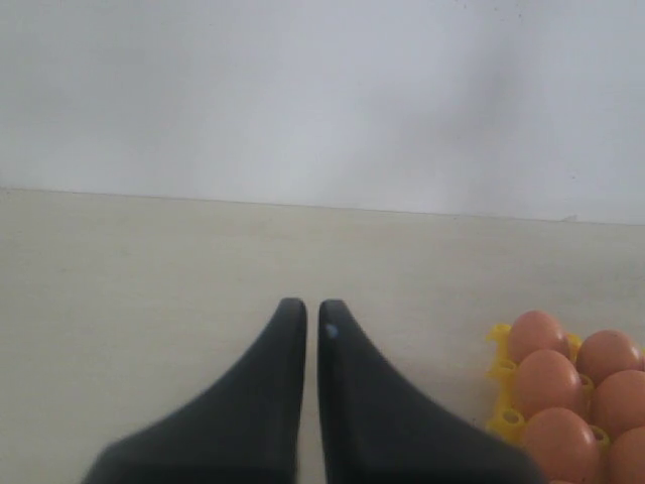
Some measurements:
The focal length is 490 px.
### Locate the tray and estimate the distance from the camera (millimeters).
(501,374), 325 millimetres

### What's the spatial distance between point (549,457) and point (577,96)?
approximately 435 millimetres

### Depth reading at point (354,209)?
approximately 635 millimetres

